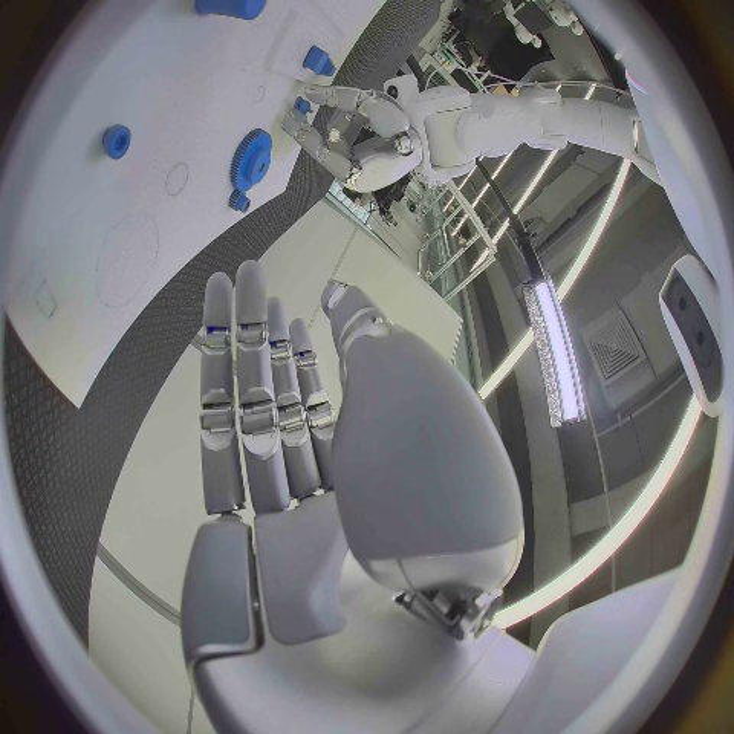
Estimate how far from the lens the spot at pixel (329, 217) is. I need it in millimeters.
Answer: Somewhere near 1056 mm.
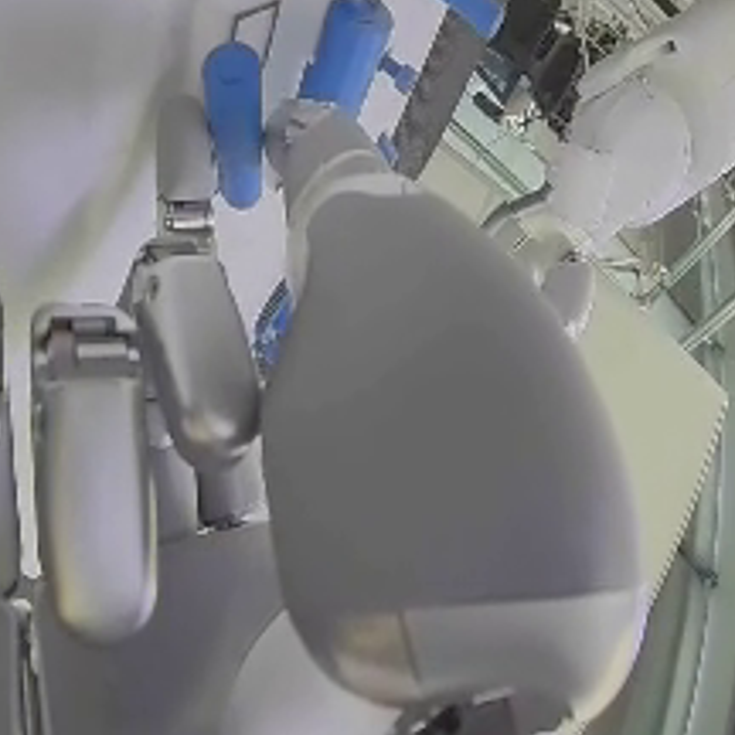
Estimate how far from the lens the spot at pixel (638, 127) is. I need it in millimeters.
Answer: Somewhere near 310 mm.
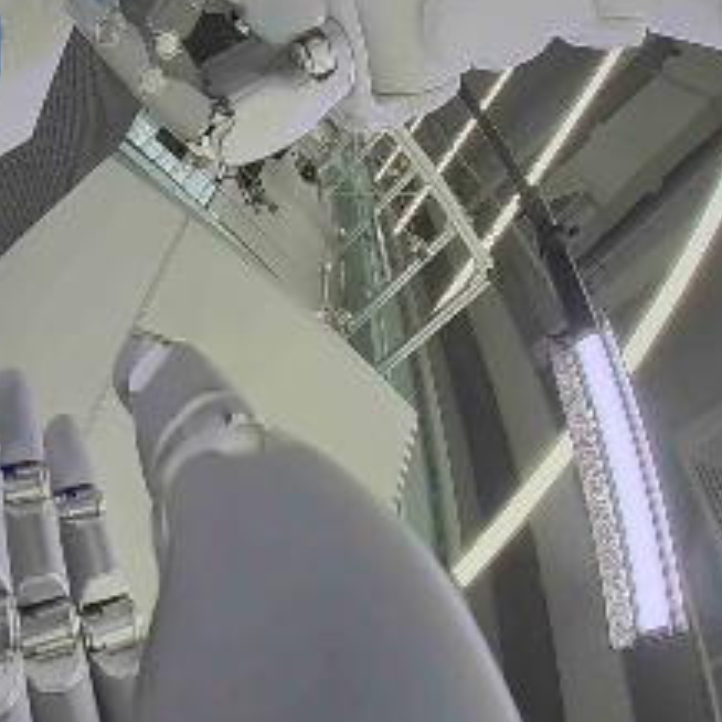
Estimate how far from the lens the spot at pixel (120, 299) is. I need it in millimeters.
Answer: Somewhere near 1016 mm.
